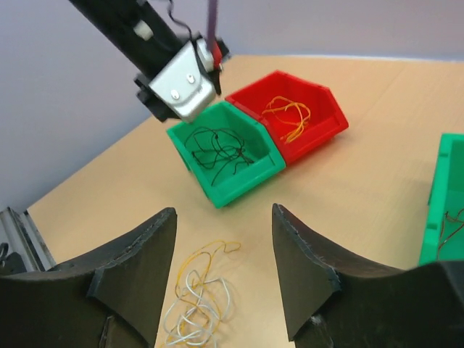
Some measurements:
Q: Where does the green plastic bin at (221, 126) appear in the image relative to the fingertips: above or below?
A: above
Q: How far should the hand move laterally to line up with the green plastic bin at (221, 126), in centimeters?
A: 1.5 centimeters to the left
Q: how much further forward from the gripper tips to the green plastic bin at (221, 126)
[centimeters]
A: approximately 32.1 centimeters
